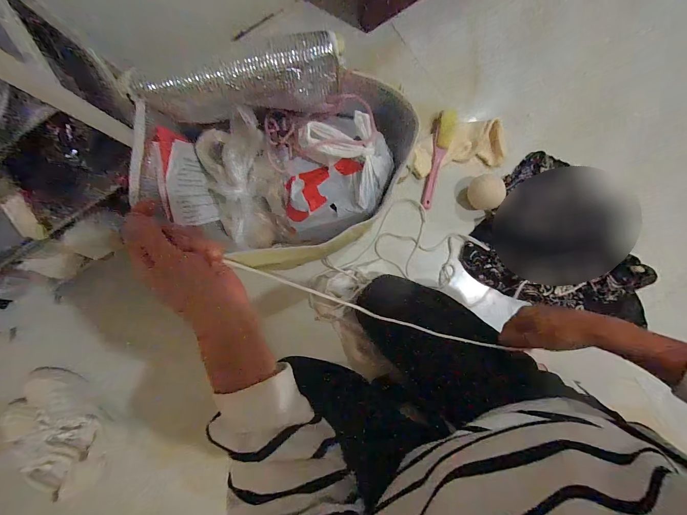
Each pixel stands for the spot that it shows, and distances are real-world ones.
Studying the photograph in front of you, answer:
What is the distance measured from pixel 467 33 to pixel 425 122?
0.207 m

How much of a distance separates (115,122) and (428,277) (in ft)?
2.079

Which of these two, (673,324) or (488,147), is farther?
(673,324)

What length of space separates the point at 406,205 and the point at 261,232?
33.4 centimetres

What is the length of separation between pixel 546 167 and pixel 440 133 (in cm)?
25.5

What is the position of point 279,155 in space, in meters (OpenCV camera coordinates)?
(-0.120, -0.192, 0.554)

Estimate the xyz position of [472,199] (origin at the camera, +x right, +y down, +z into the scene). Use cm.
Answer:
(29.5, -13.3, 67.9)

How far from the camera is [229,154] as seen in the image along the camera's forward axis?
1.777ft

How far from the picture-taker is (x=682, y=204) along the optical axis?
69.0cm

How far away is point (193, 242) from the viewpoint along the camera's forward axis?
22.30 inches

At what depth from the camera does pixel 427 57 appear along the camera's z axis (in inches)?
29.59

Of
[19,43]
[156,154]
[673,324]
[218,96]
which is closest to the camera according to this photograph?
[19,43]

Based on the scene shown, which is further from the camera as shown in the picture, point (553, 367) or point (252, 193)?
point (553, 367)

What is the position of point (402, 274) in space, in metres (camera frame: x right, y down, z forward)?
(0.137, 0.038, 0.689)

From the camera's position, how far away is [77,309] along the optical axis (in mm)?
773

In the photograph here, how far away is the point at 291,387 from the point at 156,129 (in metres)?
0.436

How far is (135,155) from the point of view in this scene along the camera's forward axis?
437mm

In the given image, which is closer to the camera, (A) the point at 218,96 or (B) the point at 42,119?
(B) the point at 42,119

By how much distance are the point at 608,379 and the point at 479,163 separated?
503mm

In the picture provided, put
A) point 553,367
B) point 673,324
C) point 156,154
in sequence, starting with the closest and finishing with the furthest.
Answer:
point 156,154 < point 553,367 < point 673,324

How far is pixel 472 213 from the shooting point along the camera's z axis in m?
0.693

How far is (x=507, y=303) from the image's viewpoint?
26.60 inches

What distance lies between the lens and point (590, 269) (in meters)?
0.650
